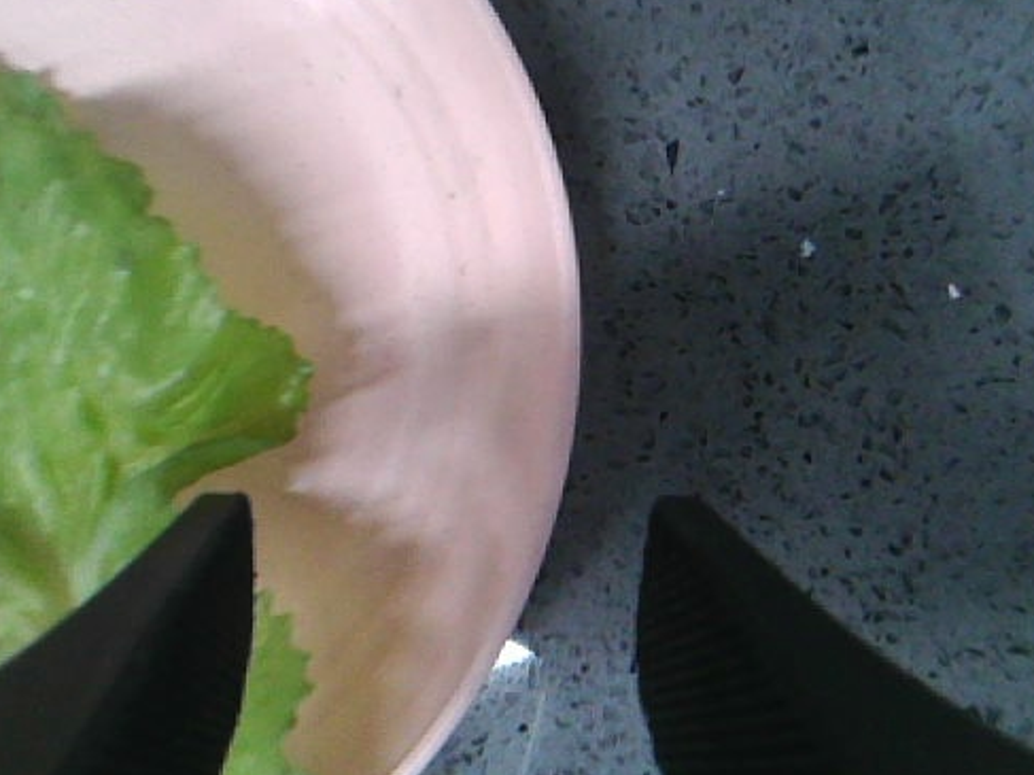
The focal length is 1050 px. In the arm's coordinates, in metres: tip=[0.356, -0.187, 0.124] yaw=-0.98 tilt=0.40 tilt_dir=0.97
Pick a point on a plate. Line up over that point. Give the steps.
Plate: at (249, 13)
Where the gripper would land: (492, 506)
Gap right in the image ≈ -0.045 m
Gap up in the image ≈ 0.081 m
Image right, in the arm's axes = (cos(yaw), sin(yaw)) = (cos(-0.98), sin(-0.98)) = (0.557, -0.830)
Image up, in the arm's axes = (-sin(yaw), cos(yaw)) = (0.830, 0.557)
Move = gap right × image right + gap up × image up = -0.045 × (0.557, -0.830) + 0.081 × (0.830, 0.557) = (0.042, 0.082) m
New position = tip + move = (0.356, -0.187) + (0.042, 0.082) = (0.398, -0.105) m
Distance to move = √(0.042² + 0.082²) = 0.092 m
Lined up before moving (within 0.02 m)? 0.092 ≥ 0.02, so no
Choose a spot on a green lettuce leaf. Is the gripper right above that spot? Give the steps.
Green lettuce leaf: at (13, 364)
Where the gripper would land: (492, 506)
Gap right in the image ≈ -0.078 m
Gap up in the image ≈ 0.020 m
Image right, in the arm's axes = (cos(yaw), sin(yaw)) = (cos(-0.98), sin(-0.98)) = (0.557, -0.830)
Image up, in the arm's axes = (-sin(yaw), cos(yaw)) = (0.830, 0.557)
Move = gap right × image right + gap up × image up = -0.078 × (0.557, -0.830) + 0.020 × (0.830, 0.557) = (-0.027, 0.076) m
New position = tip + move = (0.356, -0.187) + (-0.027, 0.076) = (0.329, -0.111) m
Distance to move = √((-0.027)² + 0.076²) = 0.081 m
Lined up (within 0.02 m)? 0.081 ≥ 0.02, so no
